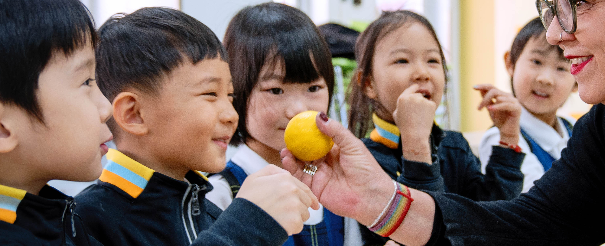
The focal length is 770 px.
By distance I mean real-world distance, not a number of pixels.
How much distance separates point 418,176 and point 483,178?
420 millimetres

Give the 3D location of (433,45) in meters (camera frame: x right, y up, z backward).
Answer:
(0.41, 0.25, -2.42)

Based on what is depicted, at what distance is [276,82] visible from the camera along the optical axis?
194cm

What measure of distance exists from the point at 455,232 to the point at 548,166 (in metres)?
1.75

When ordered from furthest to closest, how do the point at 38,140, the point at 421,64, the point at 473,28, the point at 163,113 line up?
the point at 473,28, the point at 421,64, the point at 163,113, the point at 38,140

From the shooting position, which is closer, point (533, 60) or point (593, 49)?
point (593, 49)

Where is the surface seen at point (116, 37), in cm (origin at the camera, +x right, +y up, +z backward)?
(-34, 16, -149)

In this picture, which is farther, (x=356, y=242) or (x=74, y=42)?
(x=356, y=242)

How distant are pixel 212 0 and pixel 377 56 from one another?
2217 millimetres

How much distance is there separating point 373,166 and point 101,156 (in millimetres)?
493

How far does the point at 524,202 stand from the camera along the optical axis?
138 centimetres

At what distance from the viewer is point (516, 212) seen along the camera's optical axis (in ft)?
4.45

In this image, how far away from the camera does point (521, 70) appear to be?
2.93 meters

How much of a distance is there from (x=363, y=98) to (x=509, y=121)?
18.7 inches

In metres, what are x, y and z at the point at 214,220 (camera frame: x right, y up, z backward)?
(-0.17, -0.19, -1.54)

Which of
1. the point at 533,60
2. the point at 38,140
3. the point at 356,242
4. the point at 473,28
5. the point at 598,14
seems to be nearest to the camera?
the point at 38,140

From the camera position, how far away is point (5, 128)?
92cm

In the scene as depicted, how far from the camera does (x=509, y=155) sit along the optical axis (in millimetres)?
2269

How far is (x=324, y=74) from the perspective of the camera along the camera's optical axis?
203 centimetres

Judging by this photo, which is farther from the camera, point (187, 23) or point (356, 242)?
point (356, 242)

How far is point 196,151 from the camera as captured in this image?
1.41 metres

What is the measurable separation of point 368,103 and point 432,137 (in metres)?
0.31

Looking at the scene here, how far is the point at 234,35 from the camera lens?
79.3 inches
